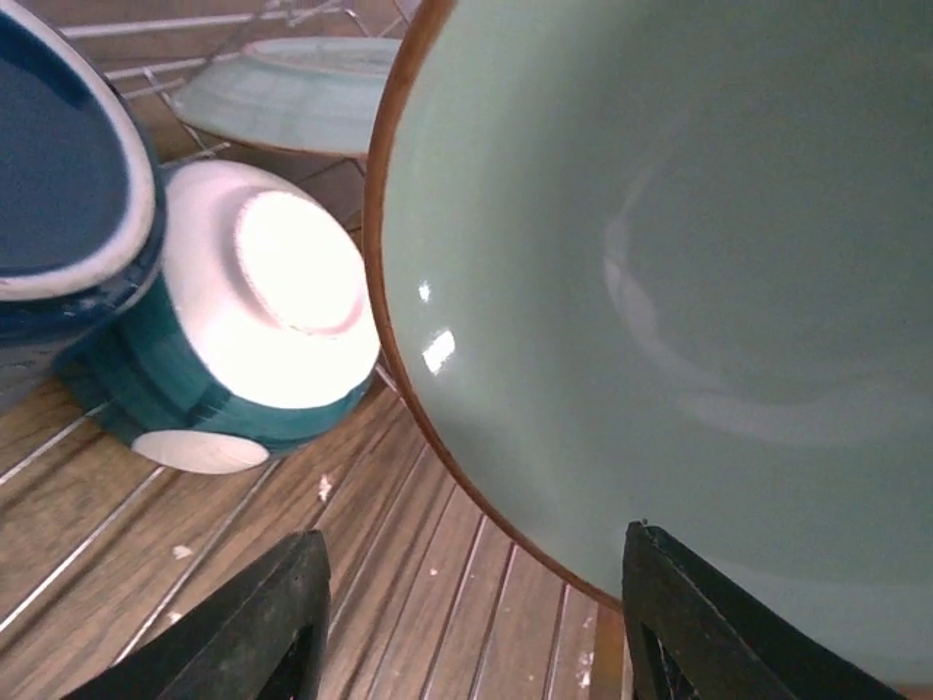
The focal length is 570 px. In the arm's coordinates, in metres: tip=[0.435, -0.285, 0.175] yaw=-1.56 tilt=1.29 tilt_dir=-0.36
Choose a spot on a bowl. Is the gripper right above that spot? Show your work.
Bowl: pixel (244, 356)
Going straight down, the gripper lands at: (73, 673)
Gap right in the picture ~ -0.015 m (as if seen from straight overhead; perspective puts the point's pixel right of the landing spot)
Gap up in the picture ~ 0.073 m
Picture right, in the arm's axes = (cos(yaw), sin(yaw)) = (cos(-1.56), sin(-1.56)) = (0.011, -1.000)
Picture up, in the arm's axes = (-sin(yaw), cos(yaw)) = (1.000, 0.011)
Move = gap right * picture right + gap up * picture up = -0.015 * (0.011, -1.000) + 0.073 * (1.000, 0.011) = (0.073, 0.016) m
New position = tip + move = (0.435, -0.285) + (0.073, 0.016) = (0.508, -0.269) m
Distance to move = sqrt(0.073**2 + 0.016**2) = 0.075 m
Lined up (within 0.02 m)? 0.075 >= 0.02, so no
